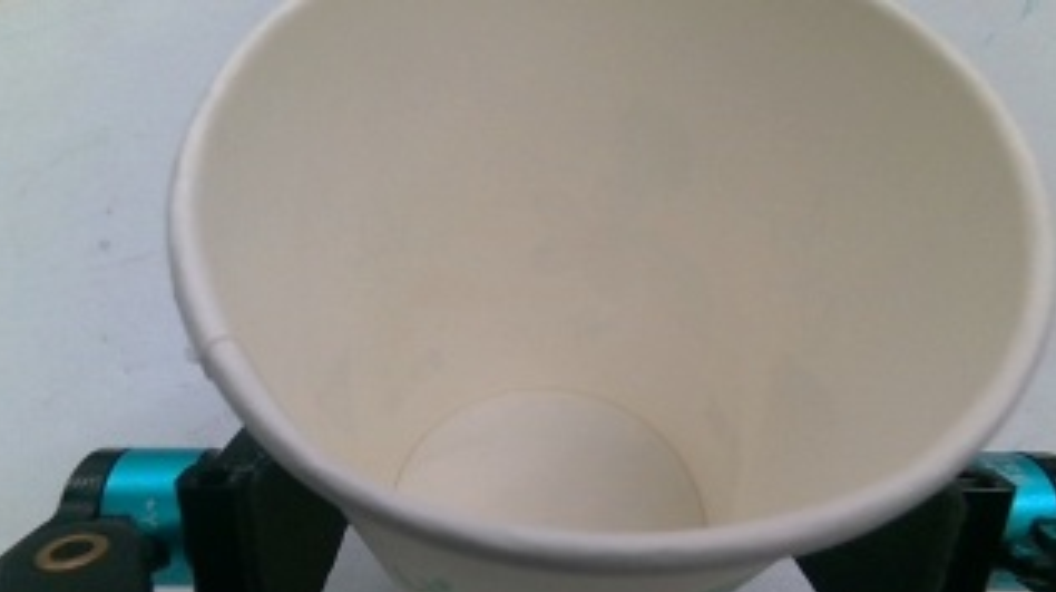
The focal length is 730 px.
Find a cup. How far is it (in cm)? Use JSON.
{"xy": [589, 252], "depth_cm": 9.6}
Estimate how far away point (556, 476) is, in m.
0.115
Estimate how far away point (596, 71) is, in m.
0.078
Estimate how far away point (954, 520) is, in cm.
7.0
